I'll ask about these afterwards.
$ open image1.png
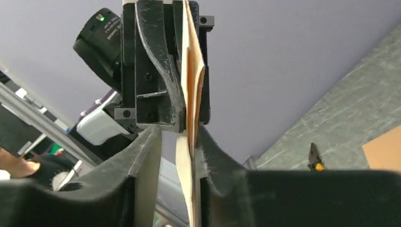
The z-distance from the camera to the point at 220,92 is 81.9 cm.
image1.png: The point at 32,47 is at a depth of 78.9 cm.
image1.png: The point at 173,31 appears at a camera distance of 22.2 cm.
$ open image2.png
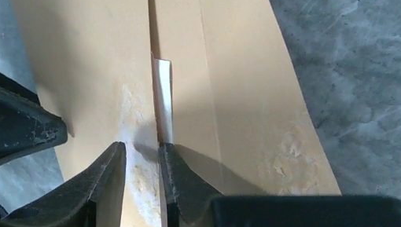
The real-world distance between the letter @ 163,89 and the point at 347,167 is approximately 7.0 cm.
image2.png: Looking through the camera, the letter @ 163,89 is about 13.6 cm away.
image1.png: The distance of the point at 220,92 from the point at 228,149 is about 17.1 cm.
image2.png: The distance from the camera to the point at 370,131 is 10.5 cm.
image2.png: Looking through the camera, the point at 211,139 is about 13.2 cm away.
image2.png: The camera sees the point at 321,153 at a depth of 11.1 cm.
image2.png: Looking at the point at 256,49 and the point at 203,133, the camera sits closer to the point at 256,49.
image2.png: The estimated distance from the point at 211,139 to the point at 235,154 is 1.1 cm.
